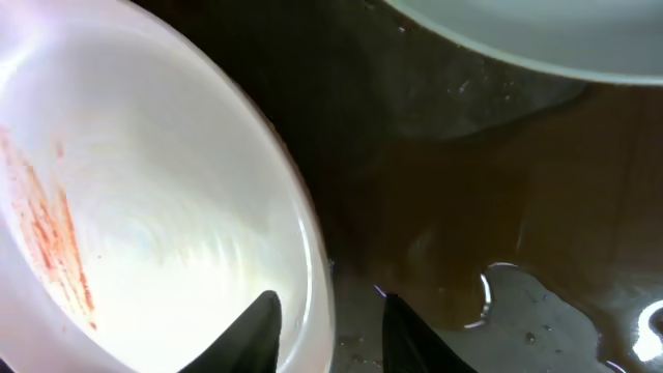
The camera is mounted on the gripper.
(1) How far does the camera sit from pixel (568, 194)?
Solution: About 9.1cm
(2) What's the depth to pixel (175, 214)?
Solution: About 13.6cm
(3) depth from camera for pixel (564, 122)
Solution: About 8.7cm
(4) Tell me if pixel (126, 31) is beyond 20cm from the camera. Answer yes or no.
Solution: No
